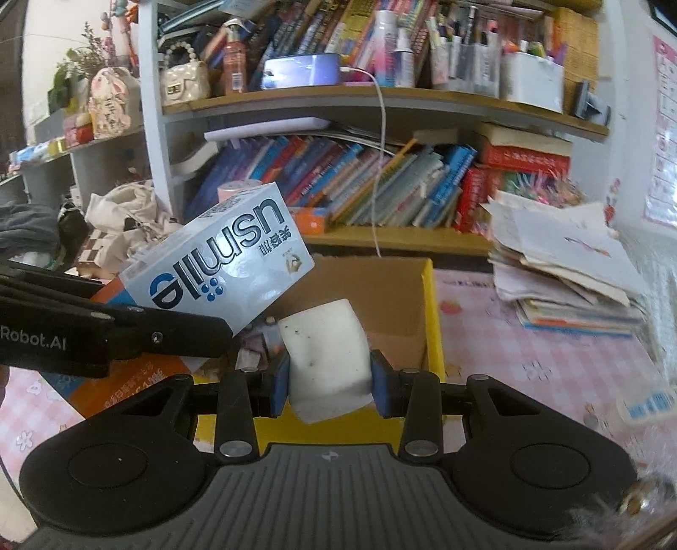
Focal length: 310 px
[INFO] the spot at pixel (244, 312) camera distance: 15 centimeters
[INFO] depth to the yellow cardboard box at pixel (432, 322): 28 centimeters
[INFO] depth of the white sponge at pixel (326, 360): 14 centimeters
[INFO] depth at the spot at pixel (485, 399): 7 centimeters
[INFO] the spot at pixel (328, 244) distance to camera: 67 centimeters
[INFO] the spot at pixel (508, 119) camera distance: 52 centimeters
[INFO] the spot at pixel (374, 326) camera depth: 43 centimeters
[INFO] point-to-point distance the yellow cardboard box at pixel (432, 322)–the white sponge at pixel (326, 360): 17 centimeters
